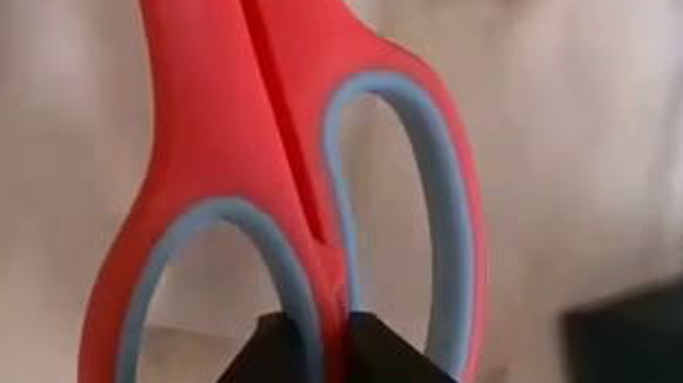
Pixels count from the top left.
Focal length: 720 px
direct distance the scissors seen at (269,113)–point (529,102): 0.083 m
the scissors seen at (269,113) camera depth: 0.102 m
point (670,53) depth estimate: 0.183 m
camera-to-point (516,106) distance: 0.165 m
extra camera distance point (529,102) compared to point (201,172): 0.068 m
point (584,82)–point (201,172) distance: 0.107 m
